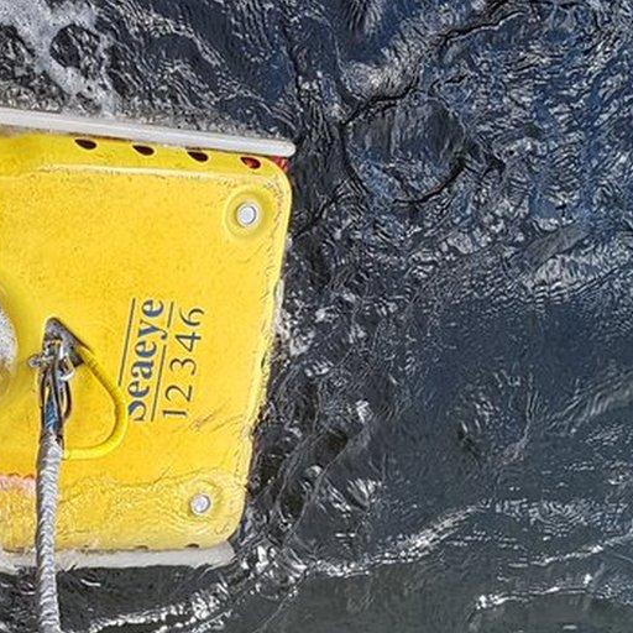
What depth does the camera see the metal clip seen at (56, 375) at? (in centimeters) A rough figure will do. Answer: 277
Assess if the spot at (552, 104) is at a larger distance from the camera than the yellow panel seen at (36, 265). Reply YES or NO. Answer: YES
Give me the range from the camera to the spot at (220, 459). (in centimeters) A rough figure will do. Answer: 303
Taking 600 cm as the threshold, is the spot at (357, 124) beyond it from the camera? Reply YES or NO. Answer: NO
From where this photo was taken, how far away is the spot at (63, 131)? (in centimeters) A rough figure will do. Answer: 288
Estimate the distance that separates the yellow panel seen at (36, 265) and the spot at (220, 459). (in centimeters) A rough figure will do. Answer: 44
